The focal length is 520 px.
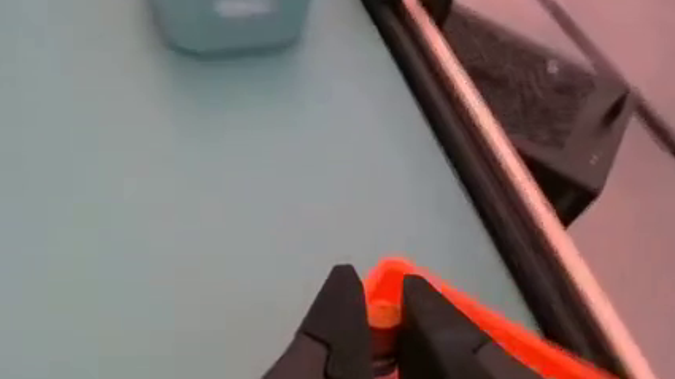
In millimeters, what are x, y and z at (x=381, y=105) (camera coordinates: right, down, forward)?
(27, -52, 321)

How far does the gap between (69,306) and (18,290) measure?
0.079 feet

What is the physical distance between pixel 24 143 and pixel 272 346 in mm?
171

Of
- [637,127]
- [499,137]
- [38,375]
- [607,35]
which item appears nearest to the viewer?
[38,375]

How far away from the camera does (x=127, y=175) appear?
26.4 cm

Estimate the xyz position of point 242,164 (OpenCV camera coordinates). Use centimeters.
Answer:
(-5.2, -1.4, 28.0)

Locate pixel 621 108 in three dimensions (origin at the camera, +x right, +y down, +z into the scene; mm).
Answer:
(426, -121, 777)

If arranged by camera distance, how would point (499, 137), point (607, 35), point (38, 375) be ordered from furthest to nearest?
point (607, 35), point (499, 137), point (38, 375)

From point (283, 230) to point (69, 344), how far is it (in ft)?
0.353

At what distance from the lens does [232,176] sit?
0.274 metres

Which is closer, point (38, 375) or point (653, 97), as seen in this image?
point (38, 375)

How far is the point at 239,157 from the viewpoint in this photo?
0.282 meters

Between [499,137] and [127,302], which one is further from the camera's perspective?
[499,137]

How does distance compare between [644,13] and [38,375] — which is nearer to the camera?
[38,375]

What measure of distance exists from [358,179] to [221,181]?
0.074 metres

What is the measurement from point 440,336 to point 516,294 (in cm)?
19.3

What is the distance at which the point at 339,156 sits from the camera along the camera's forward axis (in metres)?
0.293

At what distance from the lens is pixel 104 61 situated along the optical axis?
30.9 centimetres

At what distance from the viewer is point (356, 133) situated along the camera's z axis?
1.000ft

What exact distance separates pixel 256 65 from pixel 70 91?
0.109 meters

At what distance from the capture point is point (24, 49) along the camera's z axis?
30.5cm

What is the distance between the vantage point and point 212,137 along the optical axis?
288 mm

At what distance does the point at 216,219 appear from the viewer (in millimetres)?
257
